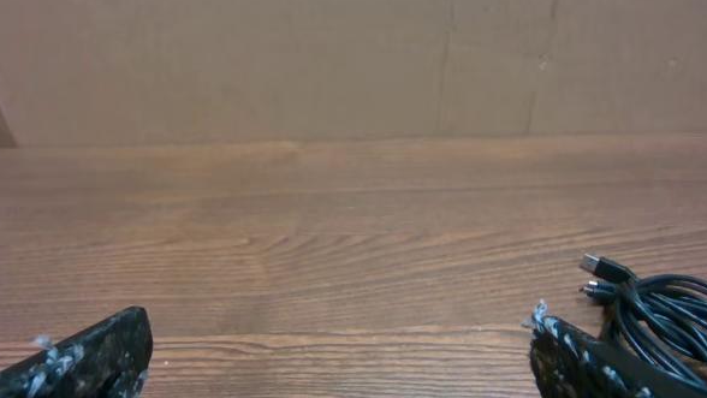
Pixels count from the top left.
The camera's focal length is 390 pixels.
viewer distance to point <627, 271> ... 12.9 inches.
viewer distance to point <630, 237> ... 15.5 inches.
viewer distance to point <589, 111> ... 24.2 inches.
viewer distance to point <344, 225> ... 16.5 inches.
